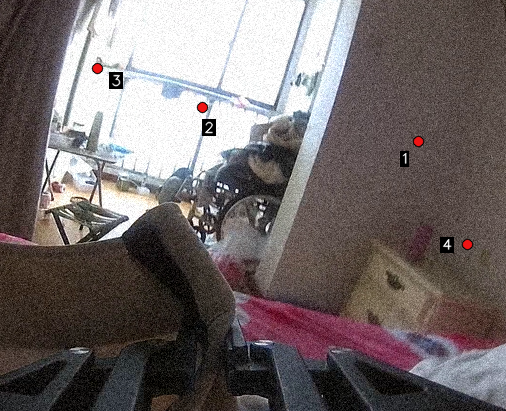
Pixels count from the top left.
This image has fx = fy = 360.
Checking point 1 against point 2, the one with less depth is point 1.
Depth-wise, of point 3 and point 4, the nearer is point 4.
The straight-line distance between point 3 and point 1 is 8.1 feet.
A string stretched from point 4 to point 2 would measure 7.8 feet.
